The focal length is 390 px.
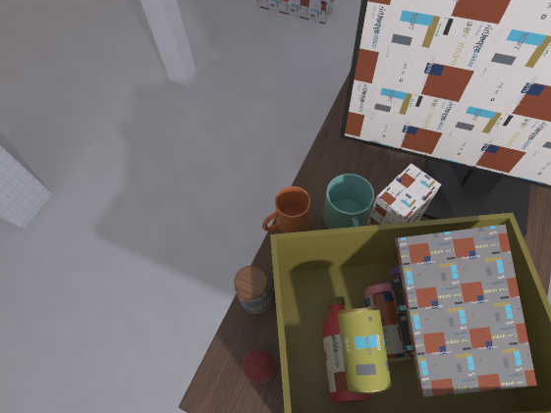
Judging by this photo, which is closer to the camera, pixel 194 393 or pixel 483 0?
pixel 483 0

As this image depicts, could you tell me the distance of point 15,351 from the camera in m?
1.598

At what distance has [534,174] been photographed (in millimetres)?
736

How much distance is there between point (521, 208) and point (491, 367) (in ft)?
1.333

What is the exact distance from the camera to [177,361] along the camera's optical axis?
1551mm

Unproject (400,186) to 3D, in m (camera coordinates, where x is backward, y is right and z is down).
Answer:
(-0.669, 0.212, -0.033)

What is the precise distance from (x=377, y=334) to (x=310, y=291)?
199 millimetres

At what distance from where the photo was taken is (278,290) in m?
0.600

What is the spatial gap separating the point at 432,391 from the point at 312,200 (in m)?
0.441

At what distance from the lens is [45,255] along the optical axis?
180.0 centimetres

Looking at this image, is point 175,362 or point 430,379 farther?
point 175,362

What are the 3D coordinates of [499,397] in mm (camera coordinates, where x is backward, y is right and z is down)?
(-664, 382, 327)

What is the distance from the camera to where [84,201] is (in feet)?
6.333

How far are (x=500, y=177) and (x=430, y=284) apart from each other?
13.75 inches

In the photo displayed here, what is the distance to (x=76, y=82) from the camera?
91.57 inches

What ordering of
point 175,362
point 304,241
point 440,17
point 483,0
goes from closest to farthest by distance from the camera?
point 483,0 < point 440,17 < point 304,241 < point 175,362

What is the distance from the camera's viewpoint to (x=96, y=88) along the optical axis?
229.5 centimetres
